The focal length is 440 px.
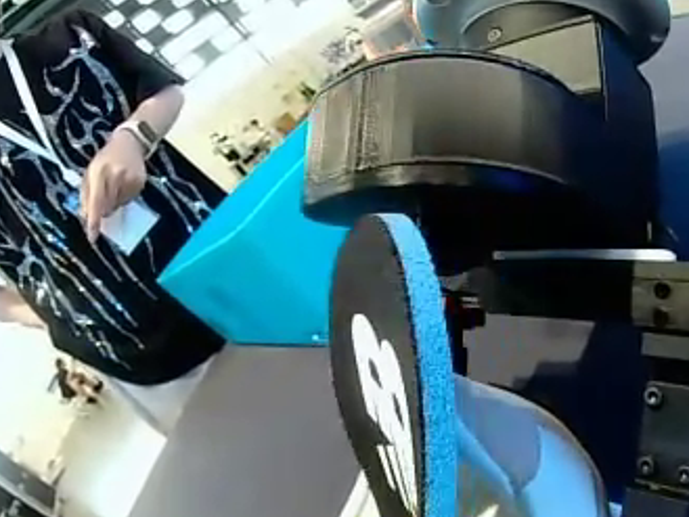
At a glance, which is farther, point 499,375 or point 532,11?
point 499,375

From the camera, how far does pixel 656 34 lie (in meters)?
0.117

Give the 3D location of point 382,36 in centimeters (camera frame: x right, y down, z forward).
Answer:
(24.5, -210.7, 380.1)

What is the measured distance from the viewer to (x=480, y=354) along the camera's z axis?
0.264 meters

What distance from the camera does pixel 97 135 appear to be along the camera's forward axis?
0.572 meters

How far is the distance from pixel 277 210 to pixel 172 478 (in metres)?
0.347

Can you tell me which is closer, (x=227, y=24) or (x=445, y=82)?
(x=445, y=82)

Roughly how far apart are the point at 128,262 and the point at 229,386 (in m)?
0.235

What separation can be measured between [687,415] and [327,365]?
0.322 metres

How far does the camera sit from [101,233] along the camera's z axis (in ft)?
1.827

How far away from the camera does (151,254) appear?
0.599 m

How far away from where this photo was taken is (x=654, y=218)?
104 mm

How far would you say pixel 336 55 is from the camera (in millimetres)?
6930

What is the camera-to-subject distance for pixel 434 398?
77mm

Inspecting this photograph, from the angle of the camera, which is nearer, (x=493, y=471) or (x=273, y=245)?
(x=493, y=471)

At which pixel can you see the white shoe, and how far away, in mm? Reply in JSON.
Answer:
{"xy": [547, 476], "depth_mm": 102}

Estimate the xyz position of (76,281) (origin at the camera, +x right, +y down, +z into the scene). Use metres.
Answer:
(-0.382, 0.009, 0.547)

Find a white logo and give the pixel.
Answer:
(378, 371)

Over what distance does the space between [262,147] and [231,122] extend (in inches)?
27.88

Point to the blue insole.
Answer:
[390,453]
